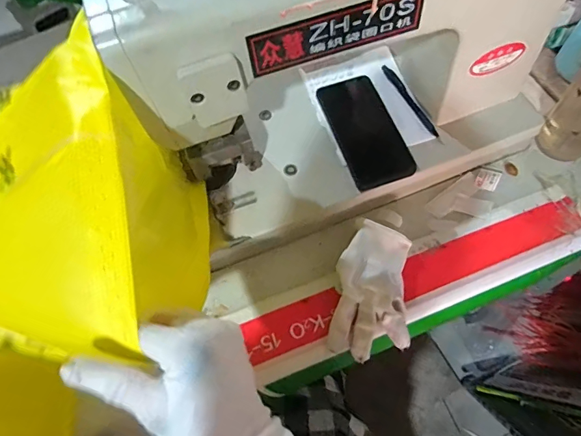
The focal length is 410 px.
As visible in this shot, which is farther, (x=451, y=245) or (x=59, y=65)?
(x=451, y=245)

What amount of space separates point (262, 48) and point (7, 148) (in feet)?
0.76

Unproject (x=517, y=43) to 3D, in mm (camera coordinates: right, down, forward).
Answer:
(256, -196, 458)

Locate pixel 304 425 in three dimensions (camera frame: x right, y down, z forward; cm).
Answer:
(1.9, 26.6, 53.0)

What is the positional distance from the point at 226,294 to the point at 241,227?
8.7 cm

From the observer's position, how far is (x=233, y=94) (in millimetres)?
371

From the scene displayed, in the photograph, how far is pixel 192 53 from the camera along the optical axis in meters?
0.33

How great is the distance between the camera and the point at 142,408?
25.6 cm

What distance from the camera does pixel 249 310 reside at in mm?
504

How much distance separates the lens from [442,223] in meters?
0.54

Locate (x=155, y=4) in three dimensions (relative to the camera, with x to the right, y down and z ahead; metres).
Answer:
(-0.102, -0.161, 0.317)

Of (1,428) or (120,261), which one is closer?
(120,261)

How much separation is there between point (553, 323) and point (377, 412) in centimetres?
55.3

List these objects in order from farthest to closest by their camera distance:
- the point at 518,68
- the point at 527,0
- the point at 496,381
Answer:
1. the point at 496,381
2. the point at 518,68
3. the point at 527,0

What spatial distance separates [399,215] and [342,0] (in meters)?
0.29

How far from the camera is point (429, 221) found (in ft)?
1.77

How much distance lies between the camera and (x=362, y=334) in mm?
459

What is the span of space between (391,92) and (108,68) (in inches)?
14.70

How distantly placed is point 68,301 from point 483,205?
0.48m

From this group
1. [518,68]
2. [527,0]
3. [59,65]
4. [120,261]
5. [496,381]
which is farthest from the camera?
[496,381]

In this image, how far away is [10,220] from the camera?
290mm

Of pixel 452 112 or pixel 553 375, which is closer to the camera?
pixel 452 112

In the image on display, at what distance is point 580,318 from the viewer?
3.456ft
